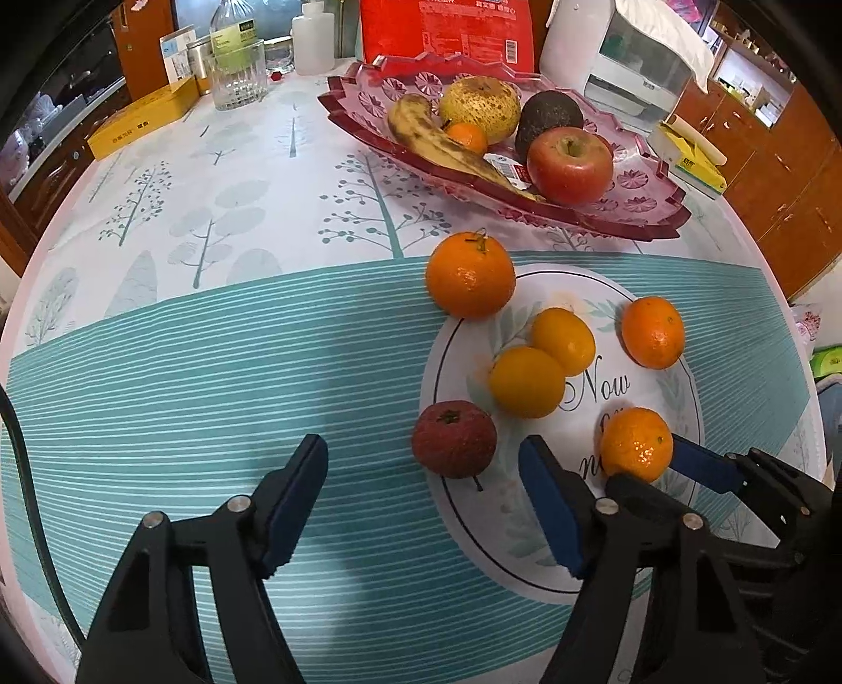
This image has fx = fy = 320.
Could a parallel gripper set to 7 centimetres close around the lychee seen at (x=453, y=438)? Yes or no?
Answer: yes
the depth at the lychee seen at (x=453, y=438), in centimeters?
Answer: 11.8
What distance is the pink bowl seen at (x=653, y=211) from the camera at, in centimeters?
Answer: 16.4
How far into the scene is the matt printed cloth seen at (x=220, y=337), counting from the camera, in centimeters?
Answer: 15.2
